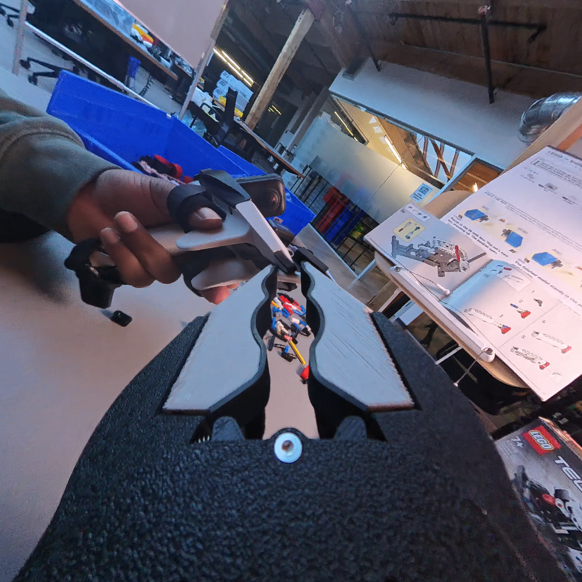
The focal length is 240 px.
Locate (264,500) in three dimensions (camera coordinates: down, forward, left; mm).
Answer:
(38, 44, 5)

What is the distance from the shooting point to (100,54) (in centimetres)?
212.4

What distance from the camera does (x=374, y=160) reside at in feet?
15.387

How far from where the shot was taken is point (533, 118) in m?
2.522

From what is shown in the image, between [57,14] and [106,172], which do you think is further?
[57,14]

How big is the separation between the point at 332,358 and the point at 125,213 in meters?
0.175

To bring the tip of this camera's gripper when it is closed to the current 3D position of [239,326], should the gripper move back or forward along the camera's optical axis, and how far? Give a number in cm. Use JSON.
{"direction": "back", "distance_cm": 6.3}

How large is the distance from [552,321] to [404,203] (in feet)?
14.390

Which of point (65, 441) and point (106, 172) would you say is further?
point (106, 172)

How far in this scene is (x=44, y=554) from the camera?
4.2 centimetres

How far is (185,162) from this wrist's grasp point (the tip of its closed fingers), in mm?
595

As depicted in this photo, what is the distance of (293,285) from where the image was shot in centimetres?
15.3

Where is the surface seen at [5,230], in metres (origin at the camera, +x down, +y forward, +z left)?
(-0.051, 0.208, 0.244)

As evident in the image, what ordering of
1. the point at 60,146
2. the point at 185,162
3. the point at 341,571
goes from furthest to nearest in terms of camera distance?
the point at 185,162 > the point at 60,146 > the point at 341,571

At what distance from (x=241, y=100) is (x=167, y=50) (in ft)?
10.160

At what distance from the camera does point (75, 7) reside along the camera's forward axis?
6.294 feet

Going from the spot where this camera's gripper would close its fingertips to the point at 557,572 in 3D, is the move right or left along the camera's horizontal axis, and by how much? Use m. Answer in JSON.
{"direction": "right", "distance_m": 0.044}

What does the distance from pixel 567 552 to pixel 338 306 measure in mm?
473

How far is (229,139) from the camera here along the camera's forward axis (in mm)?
3438

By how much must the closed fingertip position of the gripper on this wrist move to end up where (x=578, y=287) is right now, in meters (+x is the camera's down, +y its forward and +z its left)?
(0.009, 0.227, -0.448)

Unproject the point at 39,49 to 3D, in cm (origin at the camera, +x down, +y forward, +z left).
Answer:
(-256.1, 259.0, 267.1)

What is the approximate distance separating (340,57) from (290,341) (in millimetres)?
6585

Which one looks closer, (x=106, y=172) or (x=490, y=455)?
(x=490, y=455)

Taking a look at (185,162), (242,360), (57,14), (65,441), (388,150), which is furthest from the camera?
(388,150)

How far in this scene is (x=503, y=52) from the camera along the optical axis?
10.213 ft

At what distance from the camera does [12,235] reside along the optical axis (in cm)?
21.4

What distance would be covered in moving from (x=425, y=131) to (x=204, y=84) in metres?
3.557
